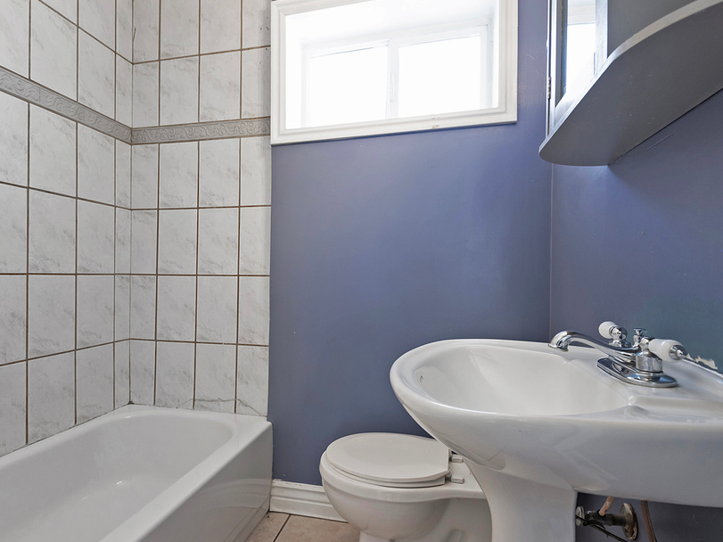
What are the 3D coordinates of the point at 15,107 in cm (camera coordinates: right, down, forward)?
(-113, -53, 134)

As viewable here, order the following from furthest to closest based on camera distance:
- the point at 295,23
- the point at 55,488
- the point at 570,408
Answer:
1. the point at 295,23
2. the point at 55,488
3. the point at 570,408

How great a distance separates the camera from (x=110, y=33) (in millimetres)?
1766

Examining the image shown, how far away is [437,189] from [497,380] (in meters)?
0.77

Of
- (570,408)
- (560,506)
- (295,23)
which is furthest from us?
(295,23)

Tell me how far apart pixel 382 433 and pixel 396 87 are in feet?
4.48

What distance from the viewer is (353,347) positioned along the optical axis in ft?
5.45

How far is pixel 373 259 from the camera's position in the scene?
1.65m

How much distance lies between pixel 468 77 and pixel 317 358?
128cm

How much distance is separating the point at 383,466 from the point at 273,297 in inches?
30.4

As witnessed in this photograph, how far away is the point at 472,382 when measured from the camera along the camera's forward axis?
1096 mm

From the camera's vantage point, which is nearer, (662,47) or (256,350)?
(662,47)

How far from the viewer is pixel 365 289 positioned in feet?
5.42

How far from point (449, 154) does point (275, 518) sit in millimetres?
1509

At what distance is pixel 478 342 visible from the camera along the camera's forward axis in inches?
48.6

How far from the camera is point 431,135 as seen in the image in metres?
1.62

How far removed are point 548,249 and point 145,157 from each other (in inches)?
65.7

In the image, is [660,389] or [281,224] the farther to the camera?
[281,224]

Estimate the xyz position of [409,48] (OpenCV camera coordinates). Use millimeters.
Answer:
(194, -927, 1863)

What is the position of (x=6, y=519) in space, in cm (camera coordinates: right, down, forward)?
(-107, 75, 123)

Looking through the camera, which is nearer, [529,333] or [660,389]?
[660,389]

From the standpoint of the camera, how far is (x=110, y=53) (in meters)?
1.76

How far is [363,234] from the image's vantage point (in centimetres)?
166
